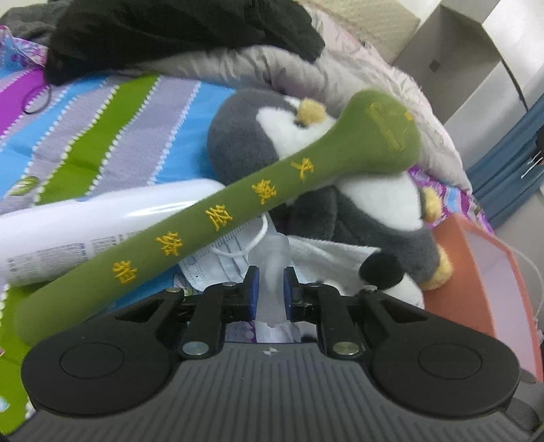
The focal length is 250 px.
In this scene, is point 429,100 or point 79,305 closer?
point 79,305

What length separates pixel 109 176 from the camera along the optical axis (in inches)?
8.39

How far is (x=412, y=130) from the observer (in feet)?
0.786

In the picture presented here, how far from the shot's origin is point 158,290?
0.185 m

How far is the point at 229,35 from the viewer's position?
0.321m

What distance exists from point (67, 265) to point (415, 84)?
4.582ft

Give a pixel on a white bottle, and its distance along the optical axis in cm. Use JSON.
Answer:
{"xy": [85, 224], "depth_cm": 14.3}

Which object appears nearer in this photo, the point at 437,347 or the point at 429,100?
the point at 437,347

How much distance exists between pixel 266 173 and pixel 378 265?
11.8 centimetres

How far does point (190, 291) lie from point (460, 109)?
200.6cm

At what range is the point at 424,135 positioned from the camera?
1.744 feet

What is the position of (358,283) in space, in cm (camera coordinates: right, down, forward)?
(7.4, 6.0, 20.5)

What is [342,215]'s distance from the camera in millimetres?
236

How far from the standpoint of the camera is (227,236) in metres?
0.206

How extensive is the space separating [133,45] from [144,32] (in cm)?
2.6

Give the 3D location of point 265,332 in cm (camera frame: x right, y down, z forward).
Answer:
(-0.6, 9.3, 18.5)

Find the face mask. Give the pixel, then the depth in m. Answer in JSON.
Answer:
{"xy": [224, 252], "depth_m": 0.202}

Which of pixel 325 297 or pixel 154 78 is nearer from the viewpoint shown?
pixel 325 297

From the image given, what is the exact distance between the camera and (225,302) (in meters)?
0.094
